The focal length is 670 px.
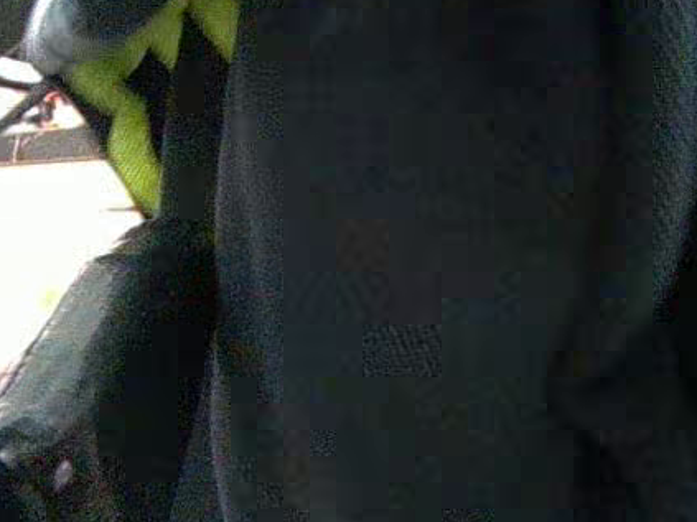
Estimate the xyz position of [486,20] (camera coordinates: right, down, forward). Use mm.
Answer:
(15, -27, 72)

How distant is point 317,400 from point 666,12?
6.3cm

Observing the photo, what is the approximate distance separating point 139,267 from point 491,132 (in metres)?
0.044

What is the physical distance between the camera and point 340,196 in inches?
3.21

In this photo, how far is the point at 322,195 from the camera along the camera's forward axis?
82mm

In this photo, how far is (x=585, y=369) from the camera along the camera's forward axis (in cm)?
8.4

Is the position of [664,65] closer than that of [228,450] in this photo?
Yes

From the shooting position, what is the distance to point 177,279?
85 mm

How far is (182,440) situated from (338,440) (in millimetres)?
21

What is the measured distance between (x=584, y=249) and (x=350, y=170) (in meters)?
0.030

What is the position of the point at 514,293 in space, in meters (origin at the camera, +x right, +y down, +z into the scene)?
(0.020, 0.004, 0.081)

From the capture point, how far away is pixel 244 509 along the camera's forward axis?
0.339ft

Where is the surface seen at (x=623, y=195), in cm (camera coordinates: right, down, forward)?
(3.3, -0.8, 7.7)

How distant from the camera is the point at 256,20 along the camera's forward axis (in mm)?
80

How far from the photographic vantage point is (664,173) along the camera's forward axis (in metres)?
0.076

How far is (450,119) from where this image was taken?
7.6 centimetres

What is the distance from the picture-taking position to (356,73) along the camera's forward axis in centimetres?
7.7

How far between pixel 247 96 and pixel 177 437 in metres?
0.042
